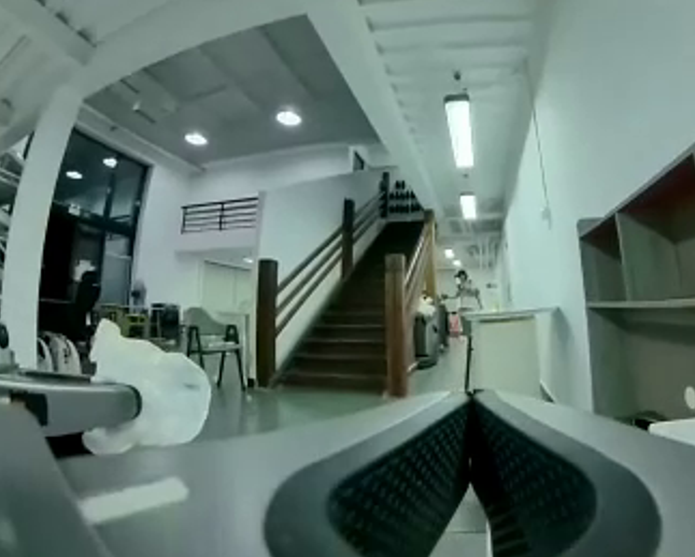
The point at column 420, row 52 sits 1.99 metres from the camera.
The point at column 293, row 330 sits 4.00 metres from the camera.
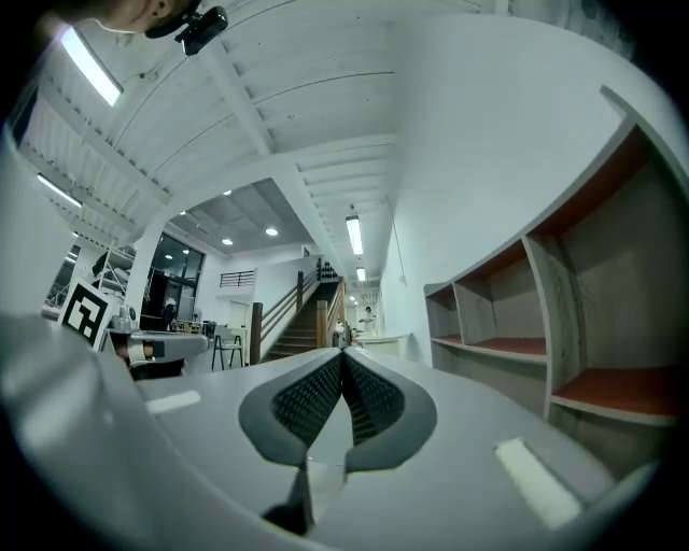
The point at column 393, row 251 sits 2.26 metres from the camera.
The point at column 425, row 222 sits 1.00 metres from the camera.
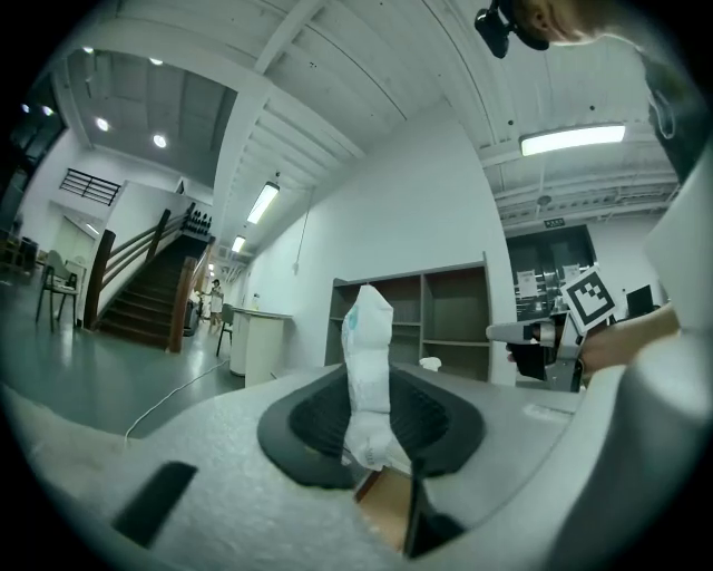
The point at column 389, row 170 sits 1.19 metres from the camera.
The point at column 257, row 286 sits 3.09 metres from the camera.
